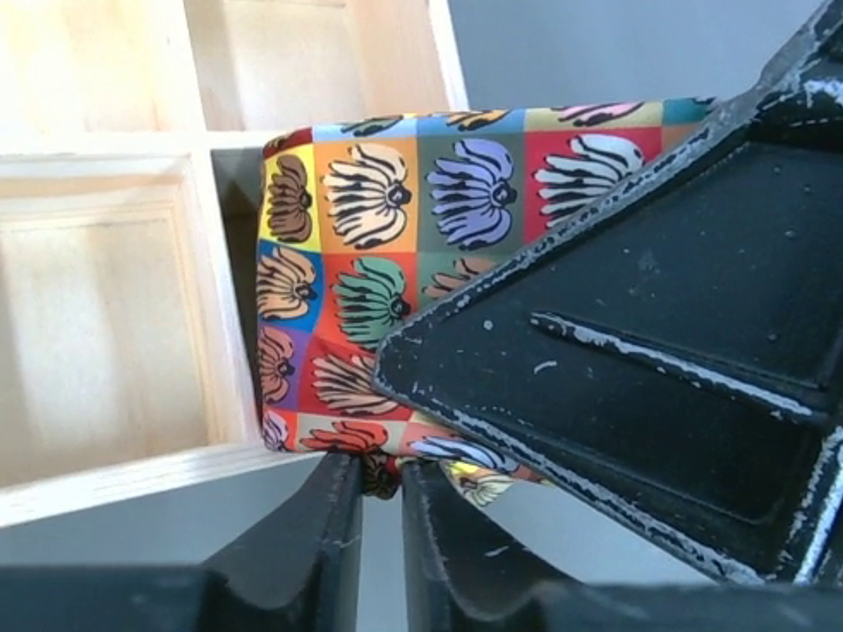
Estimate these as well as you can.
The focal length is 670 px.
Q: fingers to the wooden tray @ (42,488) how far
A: About 7.1 centimetres
